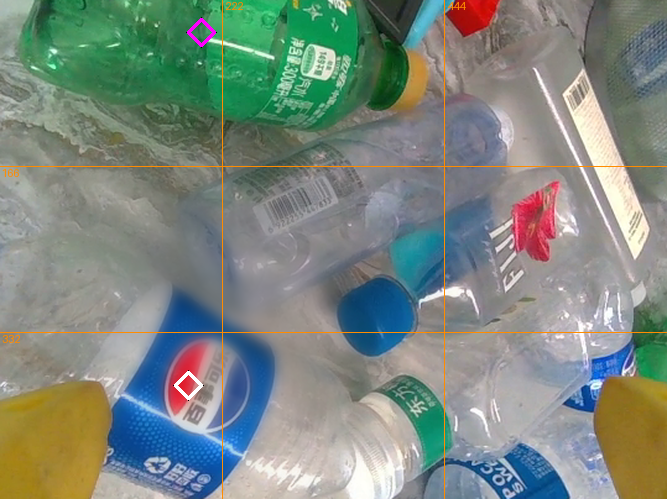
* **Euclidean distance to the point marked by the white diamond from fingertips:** 0.063 meters
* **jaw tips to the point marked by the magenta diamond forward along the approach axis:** 0.086 meters
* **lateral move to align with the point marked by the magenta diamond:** Left: 0.045 meters
